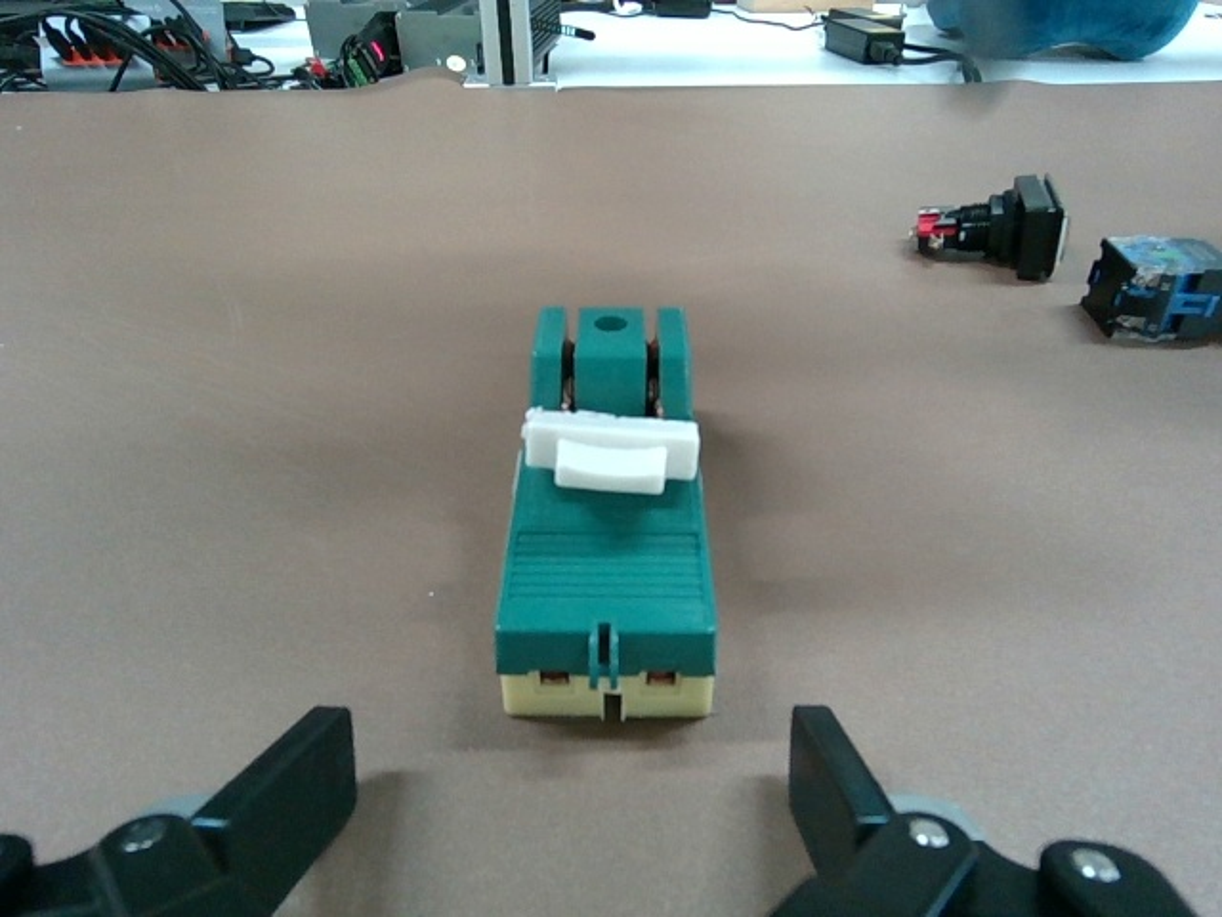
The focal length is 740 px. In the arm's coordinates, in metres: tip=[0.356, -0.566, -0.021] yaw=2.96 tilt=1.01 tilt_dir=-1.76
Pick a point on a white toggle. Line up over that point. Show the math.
White toggle: at (611, 449)
Spot straight below the gripper: (570, 746)
Gap right in the picture ≈ 0.010 m
Gap up in the picture ≈ 0.045 m
Picture right, in the arm's axes = (cos(yaw), sin(yaw)) = (cos(2.96), sin(2.96)) = (-0.984, 0.181)
Picture up, in the arm's axes = (-sin(yaw), cos(yaw)) = (-0.181, -0.984)
Move = gap right * picture right + gap up * picture up = 0.010 * (-0.984, 0.181) + 0.045 * (-0.181, -0.984) = (-0.018, -0.042) m
Target = tip + move = (0.356, -0.566) + (-0.018, -0.042) = (0.338, -0.608) m
Distance to move = sqrt((-0.018)^2 + (-0.042)^2) = 0.046 m
Lined up before moving (within 0.02 m)? 0.046 >= 0.02, so no
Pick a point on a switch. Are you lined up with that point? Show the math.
Switch: at (610, 554)
Spot straight below the gripper: (570, 746)
Gap right in the picture ≈ 0.009 m
Gap up in the picture ≈ 0.021 m
Picture right, in the arm's axes = (cos(yaw), sin(yaw)) = (cos(2.96), sin(2.96)) = (-0.984, 0.181)
Picture up, in the arm's axes = (-sin(yaw), cos(yaw)) = (-0.181, -0.984)
Move = gap right * picture right + gap up * picture up = 0.009 * (-0.984, 0.181) + 0.021 * (-0.181, -0.984) = (-0.013, -0.019) m
Target = tip + move = (0.356, -0.566) + (-0.013, -0.019) = (0.343, -0.585) m
Distance to move = sqrt((-0.013)^2 + (-0.019)^2) = 0.023 m
Lined up (within 0.02 m)? 0.023 >= 0.02, so no
